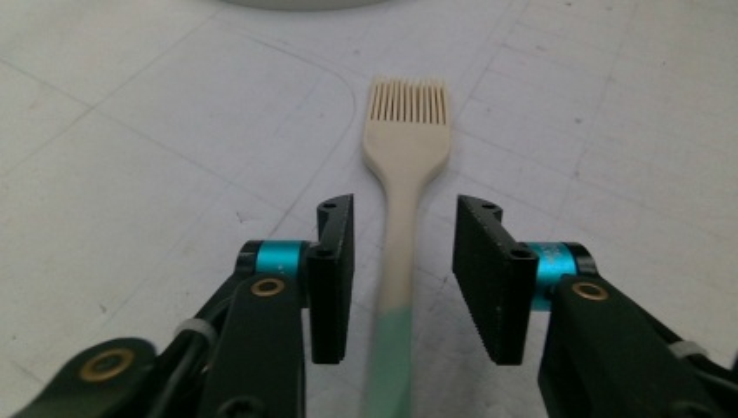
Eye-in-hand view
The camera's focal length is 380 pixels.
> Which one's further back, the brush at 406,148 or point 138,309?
brush at 406,148
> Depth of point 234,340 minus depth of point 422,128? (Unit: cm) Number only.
-8.7
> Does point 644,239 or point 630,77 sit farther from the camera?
point 630,77
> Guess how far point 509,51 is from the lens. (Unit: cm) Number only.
17.2
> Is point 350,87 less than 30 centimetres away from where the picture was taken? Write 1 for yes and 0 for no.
1
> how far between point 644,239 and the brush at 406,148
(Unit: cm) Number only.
8.4
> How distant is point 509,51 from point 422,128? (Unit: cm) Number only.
6.7
